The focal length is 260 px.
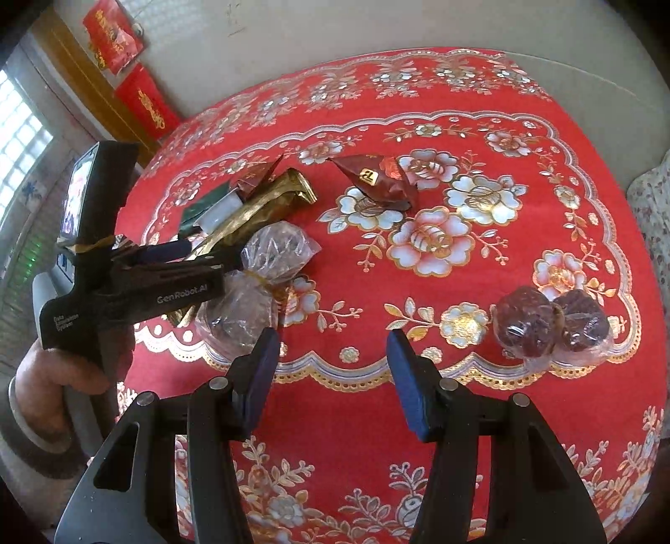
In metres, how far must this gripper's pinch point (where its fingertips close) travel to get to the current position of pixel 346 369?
0.035

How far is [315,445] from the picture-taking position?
0.136 metres

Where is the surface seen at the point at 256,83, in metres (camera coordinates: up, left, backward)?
(0.460, 0.184, -0.481)

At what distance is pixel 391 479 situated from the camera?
11.3 cm

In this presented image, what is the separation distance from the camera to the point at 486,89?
23.4 cm

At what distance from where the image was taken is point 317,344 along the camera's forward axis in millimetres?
167

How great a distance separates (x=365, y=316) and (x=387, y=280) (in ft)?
0.092

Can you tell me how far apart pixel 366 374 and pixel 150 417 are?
12.2 centimetres

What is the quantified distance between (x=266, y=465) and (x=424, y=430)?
0.436ft

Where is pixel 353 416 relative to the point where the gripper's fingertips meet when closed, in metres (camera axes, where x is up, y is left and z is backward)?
(-0.050, -0.012, -0.009)

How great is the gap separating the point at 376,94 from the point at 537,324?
338 millimetres

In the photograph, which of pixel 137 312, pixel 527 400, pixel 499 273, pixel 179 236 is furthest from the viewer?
pixel 179 236

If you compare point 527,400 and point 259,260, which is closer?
point 527,400

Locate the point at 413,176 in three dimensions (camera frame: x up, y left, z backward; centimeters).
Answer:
(8.3, -7.0, -20.4)

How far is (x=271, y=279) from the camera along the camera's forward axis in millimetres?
179

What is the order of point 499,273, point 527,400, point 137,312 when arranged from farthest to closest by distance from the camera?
point 499,273 → point 137,312 → point 527,400

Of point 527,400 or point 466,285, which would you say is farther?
point 466,285

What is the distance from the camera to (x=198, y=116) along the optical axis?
520 millimetres

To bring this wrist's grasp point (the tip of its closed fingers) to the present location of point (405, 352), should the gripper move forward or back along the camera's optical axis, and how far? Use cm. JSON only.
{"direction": "back", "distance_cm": 3.2}

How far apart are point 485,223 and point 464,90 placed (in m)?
0.229

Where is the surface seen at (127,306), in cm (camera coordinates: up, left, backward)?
(-1.7, 10.5, -10.1)

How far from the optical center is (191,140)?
0.433m

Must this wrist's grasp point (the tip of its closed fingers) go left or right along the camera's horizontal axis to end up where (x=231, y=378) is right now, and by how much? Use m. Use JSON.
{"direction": "left", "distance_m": 0.036}

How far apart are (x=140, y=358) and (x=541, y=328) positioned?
1.106ft

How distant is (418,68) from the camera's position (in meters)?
0.304

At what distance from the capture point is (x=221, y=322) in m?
0.156
